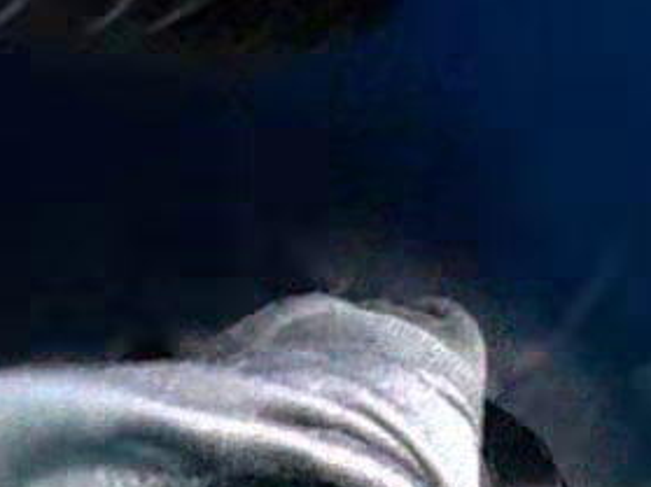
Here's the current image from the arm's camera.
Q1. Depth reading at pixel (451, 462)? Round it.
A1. about 8 cm

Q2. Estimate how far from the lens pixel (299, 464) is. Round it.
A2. about 8 cm

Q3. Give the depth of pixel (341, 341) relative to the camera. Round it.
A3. about 10 cm

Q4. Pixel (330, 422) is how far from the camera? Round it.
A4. about 8 cm

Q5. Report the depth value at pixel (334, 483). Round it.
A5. about 8 cm

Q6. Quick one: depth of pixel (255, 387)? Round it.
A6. about 9 cm

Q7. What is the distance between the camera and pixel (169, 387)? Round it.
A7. about 10 cm

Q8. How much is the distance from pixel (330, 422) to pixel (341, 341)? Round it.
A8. about 2 cm

